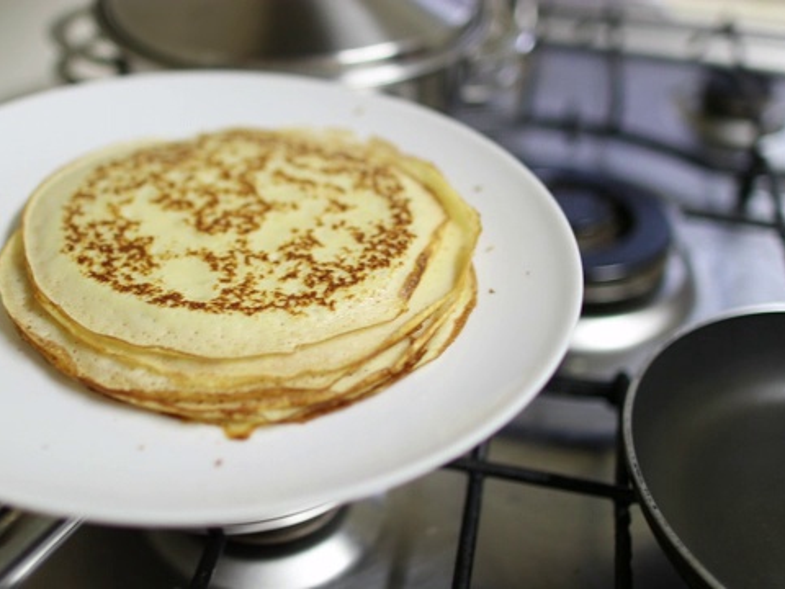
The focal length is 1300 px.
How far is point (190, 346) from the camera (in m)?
0.455
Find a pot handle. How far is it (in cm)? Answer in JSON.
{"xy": [84, 49], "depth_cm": 67.3}
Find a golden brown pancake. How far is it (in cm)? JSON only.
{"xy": [241, 274], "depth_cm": 48.9}
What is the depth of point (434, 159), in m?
0.556
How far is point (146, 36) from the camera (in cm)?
65.2
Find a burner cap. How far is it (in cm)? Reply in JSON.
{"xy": [614, 234], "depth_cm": 62.6}
